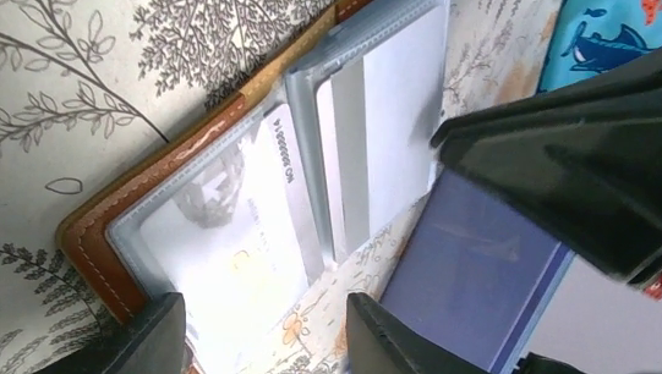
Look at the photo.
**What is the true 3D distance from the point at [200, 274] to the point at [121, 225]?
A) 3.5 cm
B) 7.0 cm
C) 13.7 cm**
A)

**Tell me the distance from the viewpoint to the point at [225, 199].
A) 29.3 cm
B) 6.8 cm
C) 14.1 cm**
C)

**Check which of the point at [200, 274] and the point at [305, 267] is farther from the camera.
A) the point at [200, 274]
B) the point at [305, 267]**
B)

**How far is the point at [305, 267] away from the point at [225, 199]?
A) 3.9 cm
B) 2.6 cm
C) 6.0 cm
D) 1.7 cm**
C)

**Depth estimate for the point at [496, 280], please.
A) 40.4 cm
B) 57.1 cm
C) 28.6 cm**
C)

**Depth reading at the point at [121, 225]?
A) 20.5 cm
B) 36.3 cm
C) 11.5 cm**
C)

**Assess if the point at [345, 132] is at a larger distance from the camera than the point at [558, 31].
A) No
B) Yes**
A)

